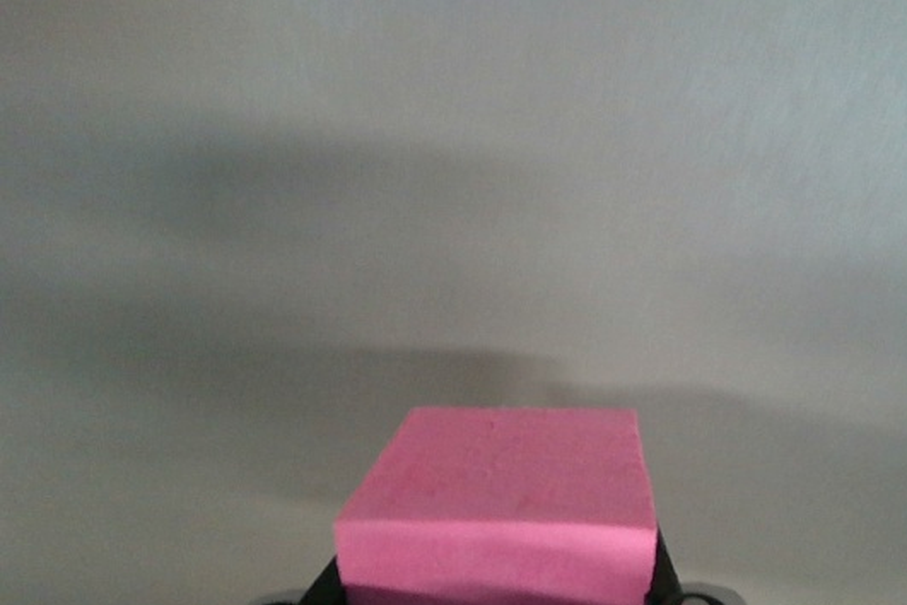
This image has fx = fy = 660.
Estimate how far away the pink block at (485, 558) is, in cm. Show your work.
Actual span ≈ 5.6 cm
Endpoints: (339, 558), (653, 558)
Apparent span = 653 - 339 = 314 px
Depth = focal length · actual span / apparent span = 660 · 5.6 / 314 = 11.8 cm
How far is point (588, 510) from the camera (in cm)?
11.8
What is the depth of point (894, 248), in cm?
21.9
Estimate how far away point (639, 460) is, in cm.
13.9
